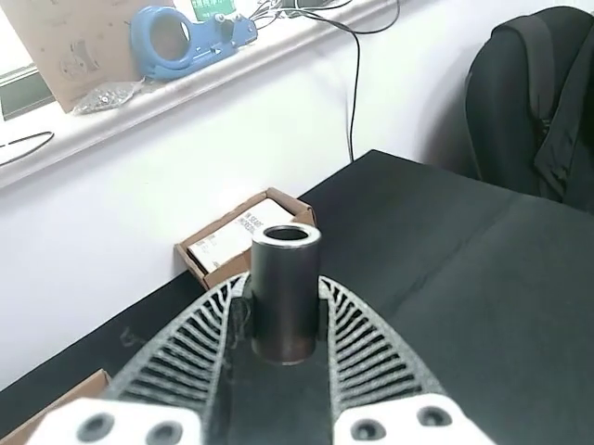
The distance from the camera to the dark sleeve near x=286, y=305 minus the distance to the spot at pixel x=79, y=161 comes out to -0.419 meters.
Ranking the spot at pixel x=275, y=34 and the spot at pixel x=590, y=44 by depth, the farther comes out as the spot at pixel x=590, y=44.
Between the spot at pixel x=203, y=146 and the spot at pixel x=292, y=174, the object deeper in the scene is the spot at pixel x=292, y=174.
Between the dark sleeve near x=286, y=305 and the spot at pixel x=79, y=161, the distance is 0.508 meters.
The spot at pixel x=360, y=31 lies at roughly 0.721 meters from the camera.
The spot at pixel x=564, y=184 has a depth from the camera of 0.810 meters.
